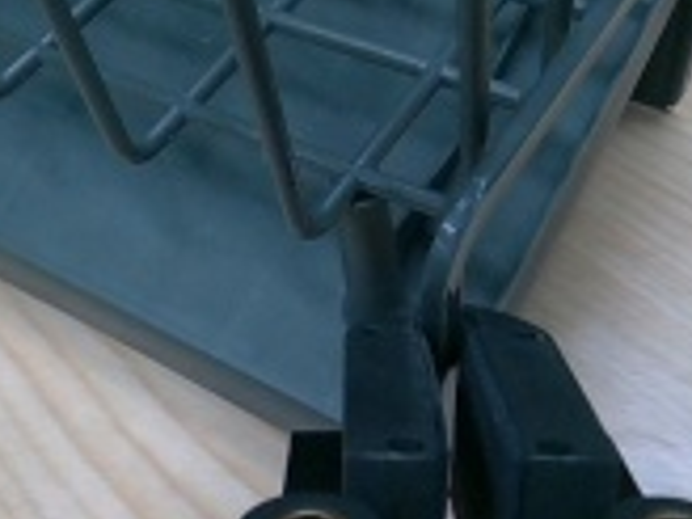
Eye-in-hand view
> Now find how far pixel <639, 191> is from pixel <314, 516>. Report lengths in millimeters.
114 millimeters.
> Give the depth of pixel <314, 516> relative to the camera. Report lengths in millimeters.
70 millimeters.
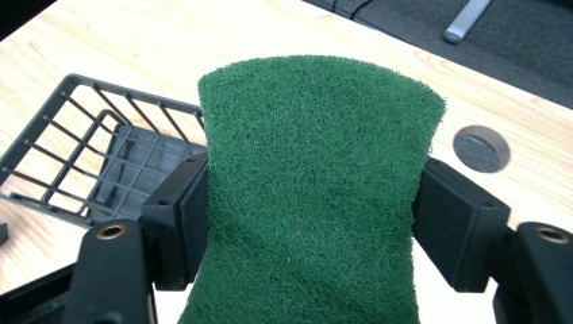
> Now find how far pixel <112, 192> is from pixel <120, 150>. Report lengths in millimeters.
36 millimeters.
> Give the depth of pixel <120, 150> relative to the camera. Report lengths in millimeters.
249 millimeters.
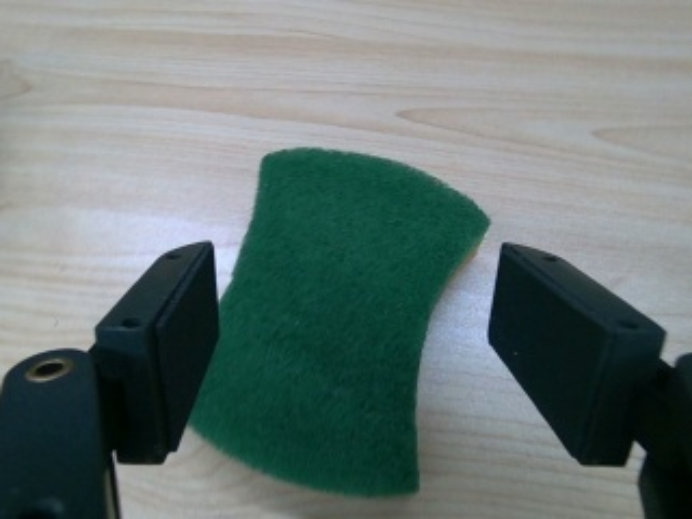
> Now find how far pixel <338, 357> is from pixel <515, 115>. Report lengths in millimeters.
126 millimeters.
> Give the depth of pixel <27, 370> relative to the camera. Report lengths in millimeters.
64 millimeters.
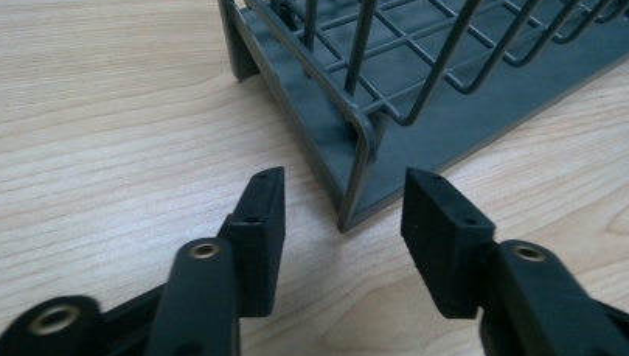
> Now find how far pixel <309, 277> is from pixel <208, 247>. Report lengths in millimeters.
61 millimeters.
> Give the depth of pixel <142, 241> relative to the camera. Report lengths in millimeters.
124 millimeters.
